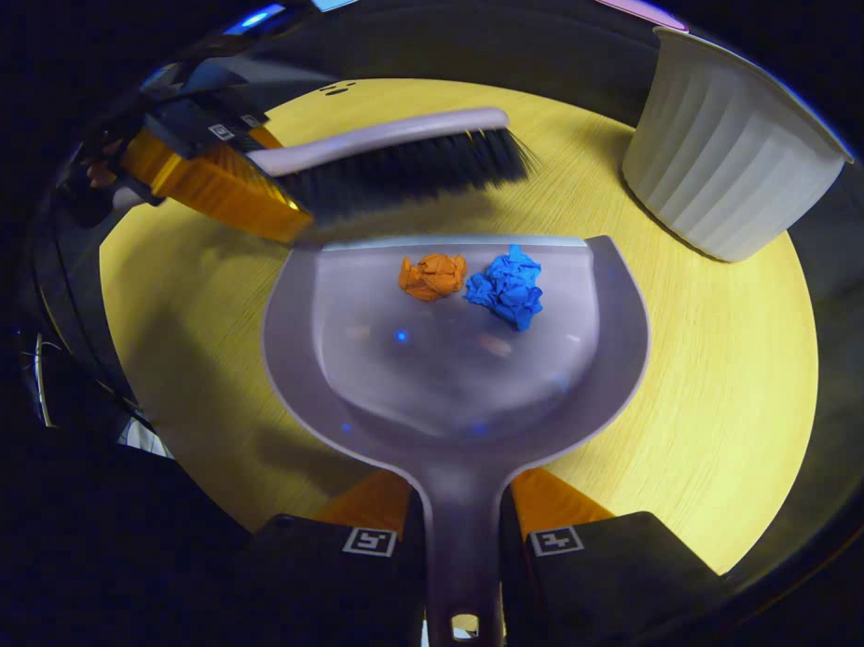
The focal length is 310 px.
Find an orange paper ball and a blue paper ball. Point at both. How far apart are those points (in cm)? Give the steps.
Orange paper ball: at (432, 276), depth ≈ 16.4 cm
Blue paper ball: at (508, 287), depth ≈ 16.5 cm
Offset in the image plane ≈ 4.2 cm
Depth offset = 16.5 - 16.4 = 0.1 cm
Distance = √(offset in the image plane² + depth offset²) = √(4.2² + 0.1²) = 4.2 cm
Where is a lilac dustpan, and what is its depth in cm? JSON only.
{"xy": [459, 357], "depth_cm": 16.5}
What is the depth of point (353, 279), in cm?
17.8
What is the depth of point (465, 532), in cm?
9.2
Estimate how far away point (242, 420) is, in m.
0.164
